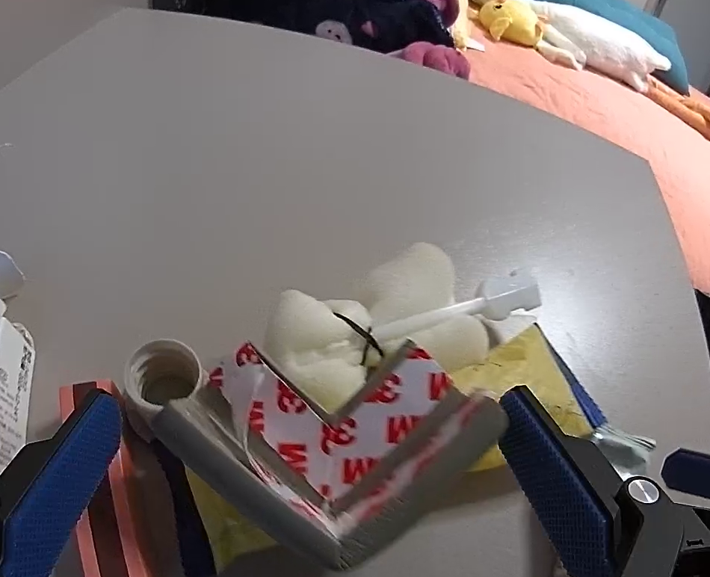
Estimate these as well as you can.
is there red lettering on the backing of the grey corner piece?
yes, there's red lettering printed on its white backing.

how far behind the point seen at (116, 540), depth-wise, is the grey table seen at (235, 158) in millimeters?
126

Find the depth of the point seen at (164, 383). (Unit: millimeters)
139

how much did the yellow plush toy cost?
can't tell from the photo

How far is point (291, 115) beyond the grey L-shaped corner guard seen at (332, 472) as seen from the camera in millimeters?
151

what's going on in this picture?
a gripper with blue pads is over a pale grey table holding a grey corner piece, a cream spongy item and some other small things, with plush toys on an orange-pink surface behind.

